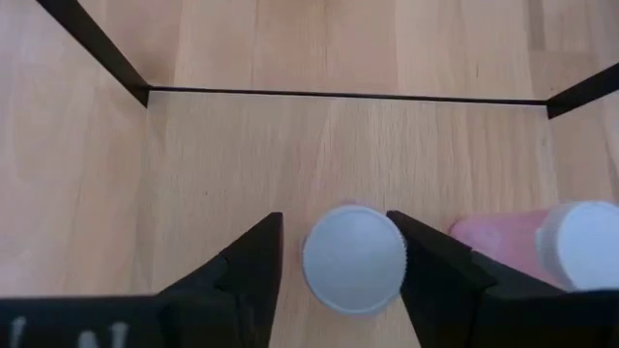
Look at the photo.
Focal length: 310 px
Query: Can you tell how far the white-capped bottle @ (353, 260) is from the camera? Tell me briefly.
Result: Estimated at 0.078 m.
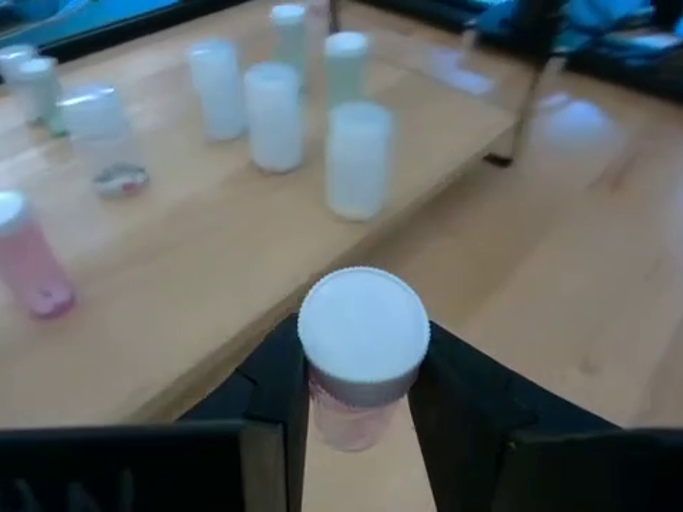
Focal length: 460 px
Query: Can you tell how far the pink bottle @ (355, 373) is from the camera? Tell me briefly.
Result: Estimated at 0.087 m.
